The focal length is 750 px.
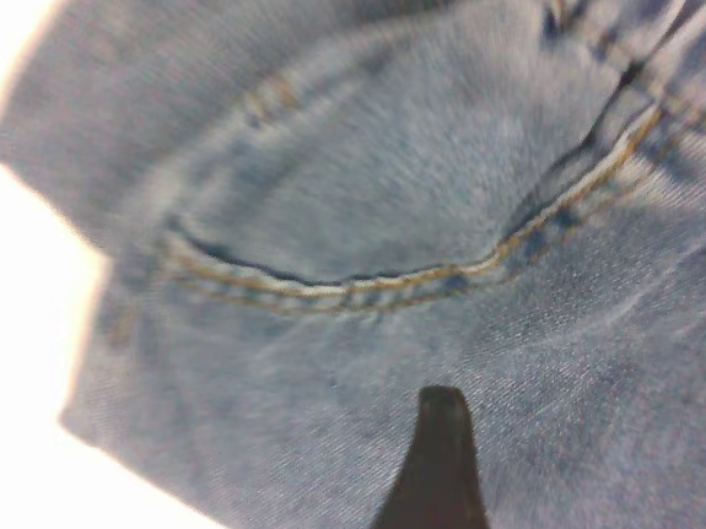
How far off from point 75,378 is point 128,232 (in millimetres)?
51

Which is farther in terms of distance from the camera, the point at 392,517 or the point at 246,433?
the point at 246,433

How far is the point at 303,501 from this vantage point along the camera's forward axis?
0.735 ft

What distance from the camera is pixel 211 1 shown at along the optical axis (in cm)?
20.4

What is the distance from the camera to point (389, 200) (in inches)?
8.50

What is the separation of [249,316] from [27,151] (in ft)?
0.266

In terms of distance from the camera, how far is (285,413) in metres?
0.227

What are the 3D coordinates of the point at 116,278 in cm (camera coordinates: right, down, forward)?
(-7.3, 0.4, 23.5)

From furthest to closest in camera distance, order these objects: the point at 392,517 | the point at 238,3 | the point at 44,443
the point at 44,443 > the point at 238,3 > the point at 392,517

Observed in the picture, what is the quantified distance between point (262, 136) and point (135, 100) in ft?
0.122

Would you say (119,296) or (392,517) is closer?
(392,517)

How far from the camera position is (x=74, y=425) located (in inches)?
9.56

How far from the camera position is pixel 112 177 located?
22.7cm

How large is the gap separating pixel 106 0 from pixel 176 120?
0.036m

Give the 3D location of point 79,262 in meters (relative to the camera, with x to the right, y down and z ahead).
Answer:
(-0.084, -0.001, 0.234)

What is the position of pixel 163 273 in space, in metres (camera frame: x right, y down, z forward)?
(-0.058, 0.003, 0.232)

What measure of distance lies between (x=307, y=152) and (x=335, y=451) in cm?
8.8

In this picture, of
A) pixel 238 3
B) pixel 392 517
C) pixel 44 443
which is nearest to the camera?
pixel 392 517

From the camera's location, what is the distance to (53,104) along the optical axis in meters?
0.223

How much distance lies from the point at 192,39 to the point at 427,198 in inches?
3.07

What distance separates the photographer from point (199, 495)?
0.232 metres

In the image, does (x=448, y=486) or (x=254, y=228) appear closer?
(x=448, y=486)

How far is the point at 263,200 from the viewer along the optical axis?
0.733ft
